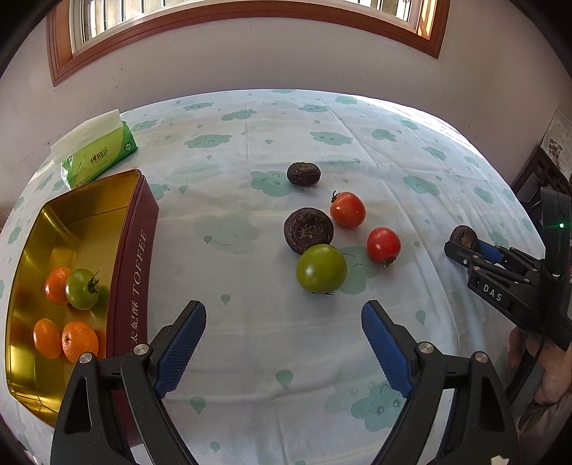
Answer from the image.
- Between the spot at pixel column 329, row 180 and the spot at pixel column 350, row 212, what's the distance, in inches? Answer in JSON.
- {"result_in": 3.0}
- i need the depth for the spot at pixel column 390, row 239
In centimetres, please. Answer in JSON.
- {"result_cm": 17.2}
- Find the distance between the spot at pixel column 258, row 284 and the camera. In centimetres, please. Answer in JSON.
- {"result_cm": 17.1}
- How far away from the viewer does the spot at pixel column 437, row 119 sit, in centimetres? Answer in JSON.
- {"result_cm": 49.7}
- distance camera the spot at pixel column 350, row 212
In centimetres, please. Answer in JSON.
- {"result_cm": 19.1}
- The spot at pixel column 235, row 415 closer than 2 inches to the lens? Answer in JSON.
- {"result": false}
